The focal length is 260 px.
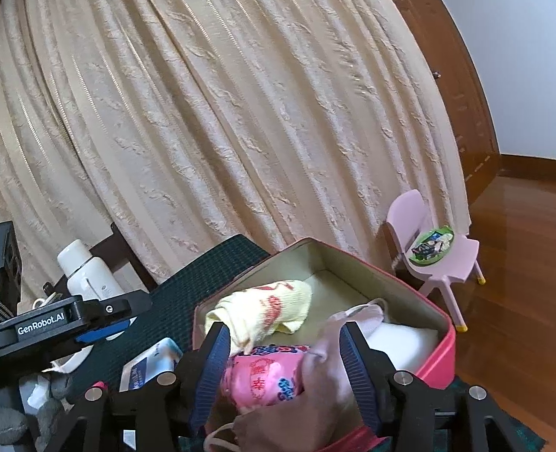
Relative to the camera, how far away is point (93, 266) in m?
0.496

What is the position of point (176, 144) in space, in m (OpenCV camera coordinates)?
(-0.287, -0.239, 0.691)

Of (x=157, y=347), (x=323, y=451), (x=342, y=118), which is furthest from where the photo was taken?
(x=342, y=118)

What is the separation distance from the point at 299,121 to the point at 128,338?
31.30 inches

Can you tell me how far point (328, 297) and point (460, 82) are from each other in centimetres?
192.7

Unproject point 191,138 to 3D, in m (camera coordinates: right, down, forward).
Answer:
(-0.261, -0.273, 0.749)

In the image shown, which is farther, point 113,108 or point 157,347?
point 113,108

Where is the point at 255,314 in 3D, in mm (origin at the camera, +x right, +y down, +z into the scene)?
(-19, 73, 211)

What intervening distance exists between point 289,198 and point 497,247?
3.893 ft

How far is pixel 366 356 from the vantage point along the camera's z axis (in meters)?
0.085

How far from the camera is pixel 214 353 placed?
0.094 meters

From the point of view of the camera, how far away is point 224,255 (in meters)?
0.606

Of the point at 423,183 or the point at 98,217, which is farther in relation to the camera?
the point at 423,183

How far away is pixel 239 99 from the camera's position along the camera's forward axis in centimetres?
75.8

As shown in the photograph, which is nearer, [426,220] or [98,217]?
[98,217]

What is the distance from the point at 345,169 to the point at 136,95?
0.746m

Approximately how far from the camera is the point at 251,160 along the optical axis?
2.534 ft

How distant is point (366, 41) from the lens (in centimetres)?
85.7

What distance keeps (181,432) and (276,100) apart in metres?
0.815

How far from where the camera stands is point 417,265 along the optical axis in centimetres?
91.0

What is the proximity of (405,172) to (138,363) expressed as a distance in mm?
1122

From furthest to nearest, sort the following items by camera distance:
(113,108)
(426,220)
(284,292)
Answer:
(426,220), (113,108), (284,292)

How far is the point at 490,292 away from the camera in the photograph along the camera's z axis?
880mm
